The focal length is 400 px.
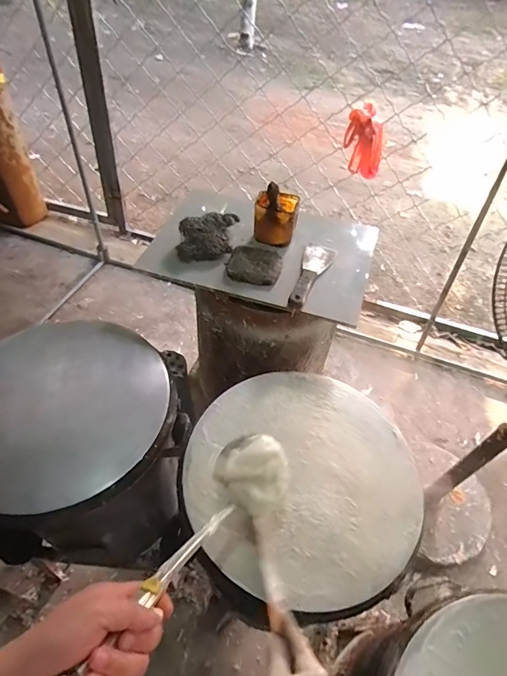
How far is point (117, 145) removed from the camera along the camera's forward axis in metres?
2.324

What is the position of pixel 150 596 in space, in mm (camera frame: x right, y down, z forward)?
(-87, 219, 341)

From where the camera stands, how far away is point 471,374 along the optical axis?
1884 millimetres

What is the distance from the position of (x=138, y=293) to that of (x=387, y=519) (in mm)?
1748

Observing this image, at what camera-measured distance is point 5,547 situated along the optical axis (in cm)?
97.4

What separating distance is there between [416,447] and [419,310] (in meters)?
0.917

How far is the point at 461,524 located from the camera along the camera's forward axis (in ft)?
4.645

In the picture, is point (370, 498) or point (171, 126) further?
point (171, 126)

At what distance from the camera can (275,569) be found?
56.9 cm

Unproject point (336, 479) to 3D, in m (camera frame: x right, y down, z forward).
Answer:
(0.138, 0.235, 0.667)

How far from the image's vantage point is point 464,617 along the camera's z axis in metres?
0.550

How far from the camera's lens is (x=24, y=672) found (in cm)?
26.9

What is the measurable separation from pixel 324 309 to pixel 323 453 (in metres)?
0.289

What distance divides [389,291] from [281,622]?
2.113 m

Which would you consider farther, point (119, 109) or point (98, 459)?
point (119, 109)

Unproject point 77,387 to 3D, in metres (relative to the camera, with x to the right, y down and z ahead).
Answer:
(-0.329, 0.092, 0.750)

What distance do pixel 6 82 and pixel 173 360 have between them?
221.7 cm

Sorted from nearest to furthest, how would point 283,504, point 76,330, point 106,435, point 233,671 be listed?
point 283,504 < point 106,435 < point 76,330 < point 233,671

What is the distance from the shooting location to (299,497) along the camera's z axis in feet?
2.097

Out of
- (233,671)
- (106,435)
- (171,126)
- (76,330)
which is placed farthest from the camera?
(171,126)

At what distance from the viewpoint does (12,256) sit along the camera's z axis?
87.01 inches

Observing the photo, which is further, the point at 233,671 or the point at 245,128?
the point at 245,128

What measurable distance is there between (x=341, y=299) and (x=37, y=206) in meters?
2.335
